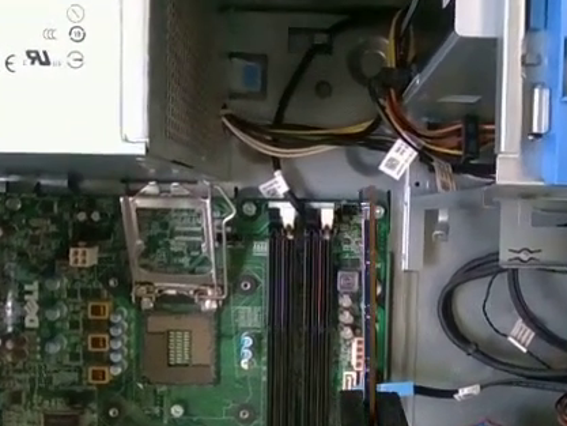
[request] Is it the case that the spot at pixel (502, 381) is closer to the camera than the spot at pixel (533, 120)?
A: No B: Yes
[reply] A
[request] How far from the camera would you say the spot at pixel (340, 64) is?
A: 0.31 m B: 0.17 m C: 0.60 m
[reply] A
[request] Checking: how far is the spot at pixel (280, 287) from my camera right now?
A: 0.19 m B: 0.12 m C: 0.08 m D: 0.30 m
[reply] D
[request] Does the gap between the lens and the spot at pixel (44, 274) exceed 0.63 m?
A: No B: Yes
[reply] A
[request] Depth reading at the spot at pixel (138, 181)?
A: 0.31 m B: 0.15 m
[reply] A
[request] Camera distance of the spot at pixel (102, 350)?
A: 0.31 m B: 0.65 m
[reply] A
